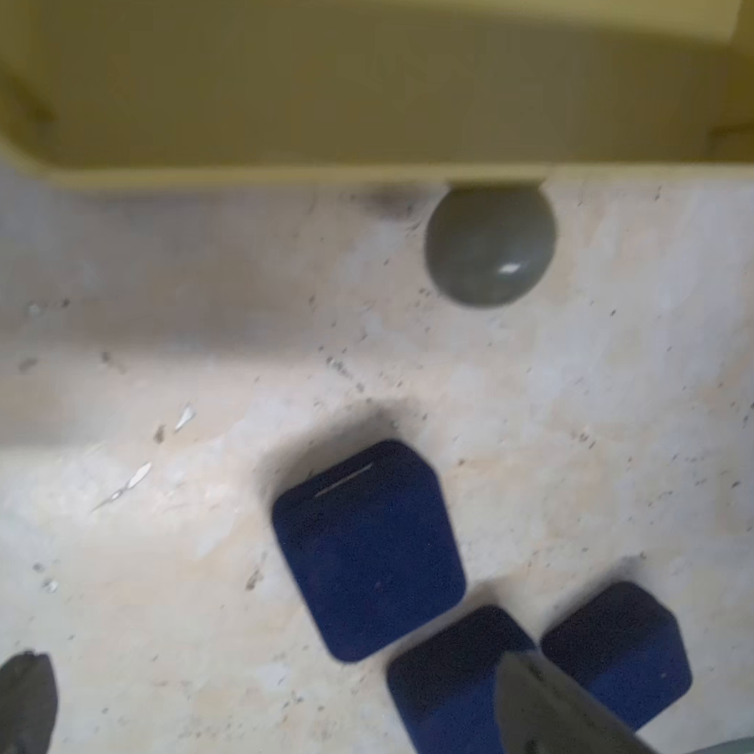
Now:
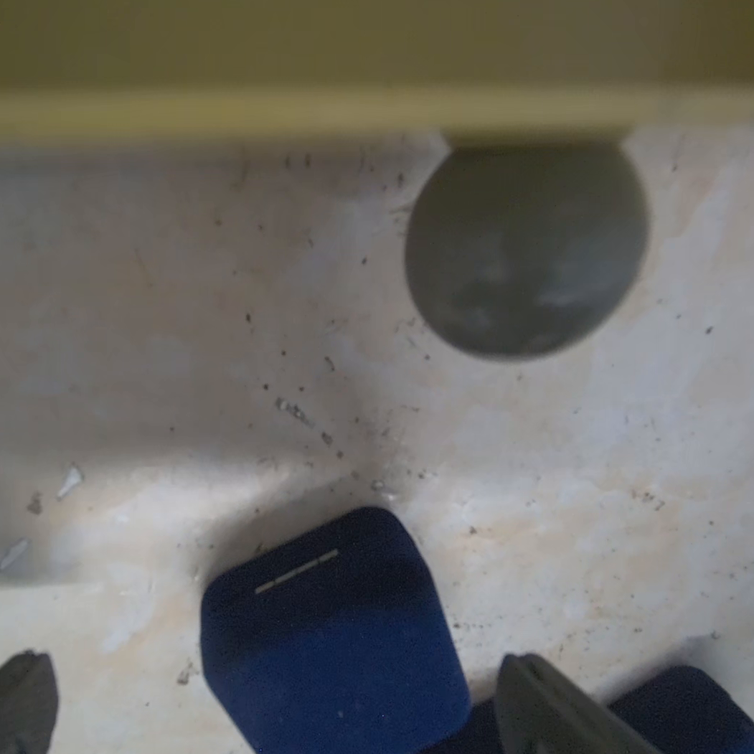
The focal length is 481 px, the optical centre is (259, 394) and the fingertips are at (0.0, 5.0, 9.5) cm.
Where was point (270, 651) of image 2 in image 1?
[329, 532]
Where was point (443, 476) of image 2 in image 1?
[439, 418]
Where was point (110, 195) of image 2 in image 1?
[229, 217]
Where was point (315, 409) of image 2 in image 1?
[353, 365]
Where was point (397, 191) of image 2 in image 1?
[407, 216]
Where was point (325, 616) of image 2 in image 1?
[367, 505]
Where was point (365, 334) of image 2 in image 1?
[387, 312]
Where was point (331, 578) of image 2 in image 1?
[369, 482]
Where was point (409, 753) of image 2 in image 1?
[424, 631]
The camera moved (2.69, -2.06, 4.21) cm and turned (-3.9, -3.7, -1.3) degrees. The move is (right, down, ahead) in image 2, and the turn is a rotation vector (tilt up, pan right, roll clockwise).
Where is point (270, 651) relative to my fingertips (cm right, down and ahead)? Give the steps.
Match in image 1: (329, 532)
Lens distortion: small
Corrected for the turn = (329, 532) rotated by (3.9, 3.7, 1.3) degrees = (357, 500)
Parallax in y = 500 - 651 = -151 px
Pixels from centre = 500 - 394 = 106 px
Depth = (focal length * move down - pixels from centre * move ahead) / parallax = (481 * (-2.06) - 106 * 4.21) / (-151) = (-990.86 - 446.26) / (-151) = -1437.12 / (-151) = 9.5 cm
Right of the camera ≈ 0.2 cm
Down from the camera ≈ 4.8 cm
From the fingertips = (right, down, depth) - fingertips = (0.2, 4.8, 9.5) - (0.0, 5.0, 9.5) = (0.2, -0.2, 0.0) cm
Between the fingers? yes
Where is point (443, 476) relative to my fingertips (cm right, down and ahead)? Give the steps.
Match in image 1: (439, 418)
Lens distortion: small
Corrected for the turn = (439, 418) rotated by (3.9, 3.7, 1.3) degrees = (475, 390)
Parallax in y = 390 - 476 = -86 px
Pixels from centre = 390 - 394 = -4 px
Depth = (focal length * move down - pixels from centre * move ahead) / parallax = (481 * (-2.06) - (-4) * 4.21) / (-86) = (-990.86 - (-16.84)) / (-86) = -974.02 / (-86) = 11.3 cm
Right of the camera = (x - centre x) * depth / focal length = (443 - 259) * 11.3 / 481 = 4.3 cm
Down from the camera = (y - centre y) * depth / focal length = (476 - 394) * 11.3 / 481 = 1.9 cm
From the fingertips = (right, down, depth) - fingertips = (4.3, 1.9, 11.3) - (0.0, 5.0, 9.5) = (4.3, -3.1, 1.8) cm
Between the fingers? no
